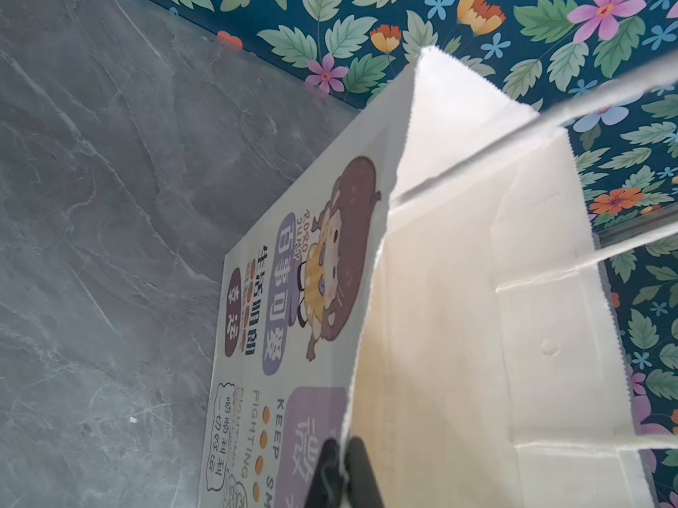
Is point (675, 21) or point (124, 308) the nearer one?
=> Closer: point (124, 308)
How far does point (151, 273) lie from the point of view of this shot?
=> Looks like 320mm.
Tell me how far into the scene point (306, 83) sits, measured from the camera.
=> It's roughly 491mm from the lens.
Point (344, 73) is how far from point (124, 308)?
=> Best guess: 385mm.
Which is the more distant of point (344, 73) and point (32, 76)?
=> Point (344, 73) is the more distant one.
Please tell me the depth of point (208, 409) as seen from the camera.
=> Roughly 297mm from the viewpoint.
